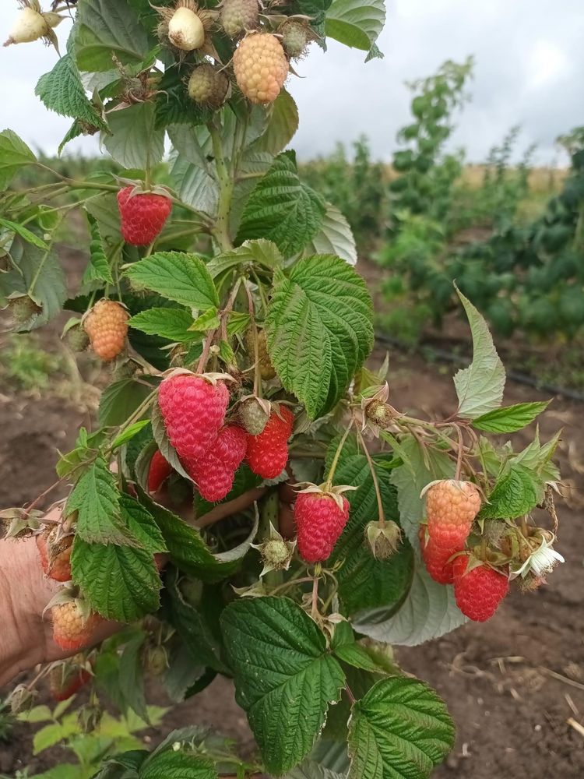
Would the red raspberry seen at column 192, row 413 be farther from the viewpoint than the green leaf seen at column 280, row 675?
no
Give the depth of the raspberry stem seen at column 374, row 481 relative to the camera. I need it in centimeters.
38.9
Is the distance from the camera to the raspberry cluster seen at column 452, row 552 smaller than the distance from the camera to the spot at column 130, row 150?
yes
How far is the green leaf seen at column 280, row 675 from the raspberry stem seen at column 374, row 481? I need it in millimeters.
81
